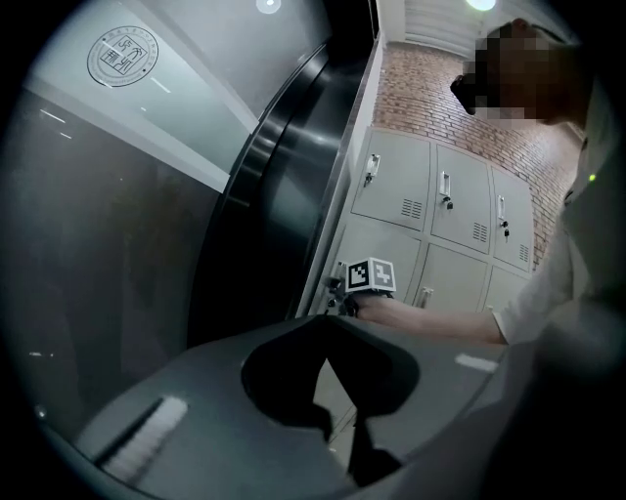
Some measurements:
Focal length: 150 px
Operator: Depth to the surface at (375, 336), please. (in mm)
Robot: 68 mm
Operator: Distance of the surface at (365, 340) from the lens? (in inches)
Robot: 2.6 in
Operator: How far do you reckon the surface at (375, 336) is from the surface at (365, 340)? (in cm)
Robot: 0.6 cm
